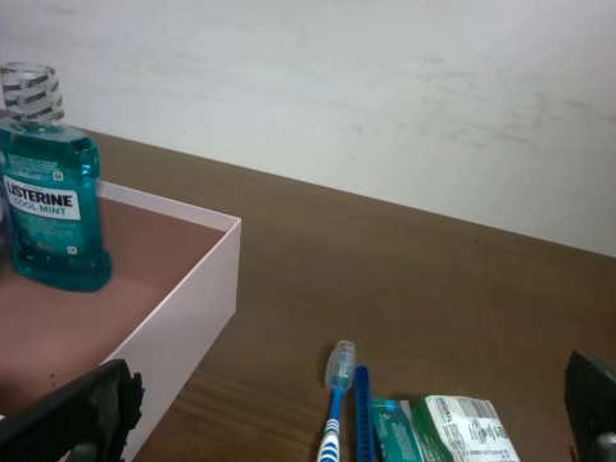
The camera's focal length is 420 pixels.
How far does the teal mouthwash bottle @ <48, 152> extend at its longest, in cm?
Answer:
17.4cm
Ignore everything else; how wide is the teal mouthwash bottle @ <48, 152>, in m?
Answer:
0.068m
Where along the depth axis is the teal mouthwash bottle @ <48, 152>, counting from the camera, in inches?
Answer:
11.2in
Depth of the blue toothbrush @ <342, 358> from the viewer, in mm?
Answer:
311mm
